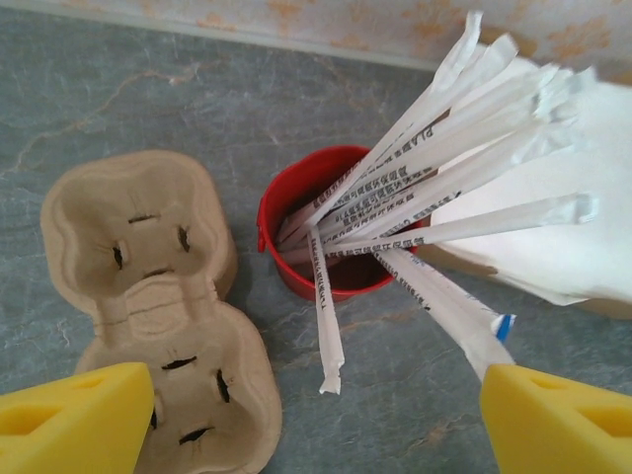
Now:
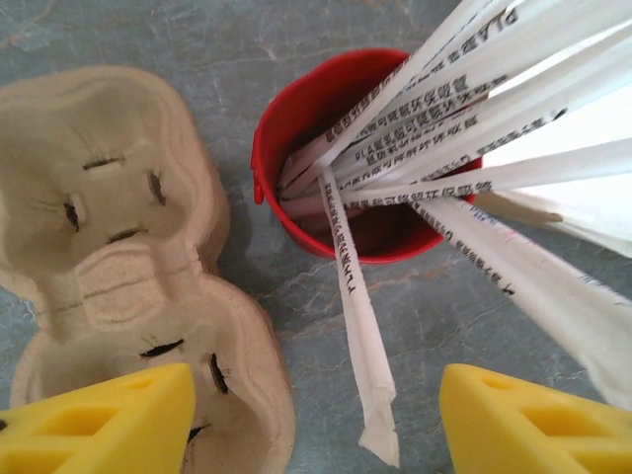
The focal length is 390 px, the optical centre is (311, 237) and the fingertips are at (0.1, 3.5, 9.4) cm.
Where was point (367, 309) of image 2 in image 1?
[333, 318]
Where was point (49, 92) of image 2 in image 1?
[116, 168]
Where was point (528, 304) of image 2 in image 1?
[437, 315]
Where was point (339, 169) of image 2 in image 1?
[323, 228]
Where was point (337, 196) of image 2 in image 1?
[319, 247]
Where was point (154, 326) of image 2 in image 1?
[177, 341]
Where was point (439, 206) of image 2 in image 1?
[391, 255]
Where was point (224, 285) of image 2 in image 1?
[233, 310]
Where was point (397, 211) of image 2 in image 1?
[367, 263]
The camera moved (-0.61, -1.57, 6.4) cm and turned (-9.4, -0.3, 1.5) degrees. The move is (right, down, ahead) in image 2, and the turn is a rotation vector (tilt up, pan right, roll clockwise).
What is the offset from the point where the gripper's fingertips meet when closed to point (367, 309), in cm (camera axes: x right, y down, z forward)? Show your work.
Match in image 1: (333, 318)
Lens distortion: small
Without the rotation = (333, 318) rotated by (9.4, 0.3, -1.5) degrees = (336, 252)
Shift in y = 252 − 309 = -57 px
Pixels from centre = 252 − 237 = 15 px
Depth = (focal length × move down − pixels from centre × move ahead) ÷ shift = (390 × (-1.57) − 15 × 6.4) ÷ (-57) = (-612.3 − 96) ÷ (-57) = -708.3 ÷ (-57) = 12.4 cm
Right of the camera = (x − centre x) × depth ÷ focal length = (367 − 311) × 12.4 ÷ 390 = 1.8 cm
Down from the camera = (y − centre y) × depth ÷ focal length = (309 − 237) × 12.4 ÷ 390 = 2.3 cm
From the fingertips = (right, down, depth) − fingertips = (1.8, 2.3, 12.4) − (0.1, 3.5, 9.4) = (1.7, -1.2, 3.0) cm
Between the fingers? no
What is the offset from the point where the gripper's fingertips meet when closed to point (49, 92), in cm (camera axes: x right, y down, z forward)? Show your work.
Match in image 1: (116, 168)
Lens distortion: small
Without the rotation = (116, 168) rotated by (9.4, 0.3, -1.5) degrees = (108, 105)
Shift in x = 108 − 49 = 59 px
Pixels from centre = 108 − 311 = -203 px
Depth = (focal length × move right − pixels from centre × move ahead) ÷ shift = (390 × (-0.61) − (-203) × 6.4) ÷ 59 = (-237.9 − (-1299.2)) ÷ 59 = 1061.3 ÷ 59 = 18.0 cm
Right of the camera ≈ -12.2 cm
Down from the camera ≈ -6.8 cm
From the fingertips = (right, down, depth) − fingertips = (-12.2, -6.8, 18.0) − (0.1, 3.5, 9.4) = (-12.3, -10.3, 8.6) cm
Between the fingers? no
